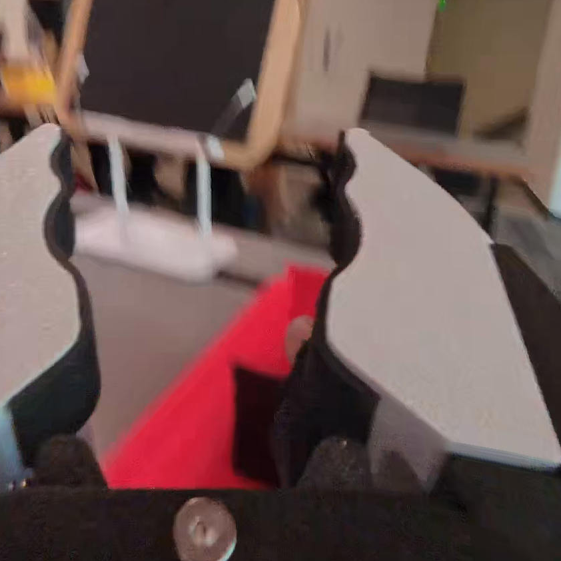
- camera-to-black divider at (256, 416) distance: 37cm
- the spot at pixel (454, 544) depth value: 6cm
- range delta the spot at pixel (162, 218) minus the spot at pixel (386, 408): 78cm
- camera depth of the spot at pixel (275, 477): 38cm
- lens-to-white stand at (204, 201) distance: 72cm
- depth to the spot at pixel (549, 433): 7cm
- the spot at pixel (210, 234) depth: 82cm
